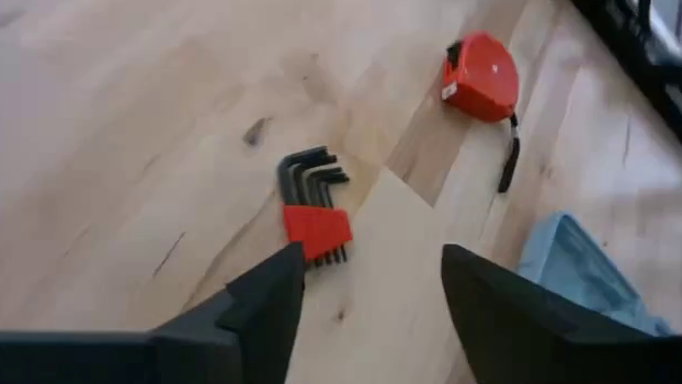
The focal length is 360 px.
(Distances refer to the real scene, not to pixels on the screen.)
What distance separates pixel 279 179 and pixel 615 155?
0.369 m

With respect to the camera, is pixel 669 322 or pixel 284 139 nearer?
pixel 284 139

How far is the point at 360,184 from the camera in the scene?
20.7 cm

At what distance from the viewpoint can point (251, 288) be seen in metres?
0.074

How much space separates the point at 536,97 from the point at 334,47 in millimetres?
203

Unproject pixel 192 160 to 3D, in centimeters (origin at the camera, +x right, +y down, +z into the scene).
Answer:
(-7.0, -1.5, 16.5)

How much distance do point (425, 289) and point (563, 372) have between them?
163mm

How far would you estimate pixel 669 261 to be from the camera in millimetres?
377

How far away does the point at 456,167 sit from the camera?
24.9 cm

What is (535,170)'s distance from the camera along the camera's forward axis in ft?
0.962

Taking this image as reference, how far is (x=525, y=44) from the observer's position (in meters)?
0.326

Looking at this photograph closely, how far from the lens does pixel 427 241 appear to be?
0.222 metres

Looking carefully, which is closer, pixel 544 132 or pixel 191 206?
pixel 191 206

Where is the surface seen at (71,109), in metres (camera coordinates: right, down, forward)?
(-0.112, -0.034, 0.146)

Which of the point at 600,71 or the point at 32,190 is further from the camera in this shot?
the point at 600,71

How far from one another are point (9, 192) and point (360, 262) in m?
0.155

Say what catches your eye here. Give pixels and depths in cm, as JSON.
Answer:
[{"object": "red tape measure", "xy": [481, 76], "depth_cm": 25.0}]

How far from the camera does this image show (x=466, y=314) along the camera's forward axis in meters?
0.087
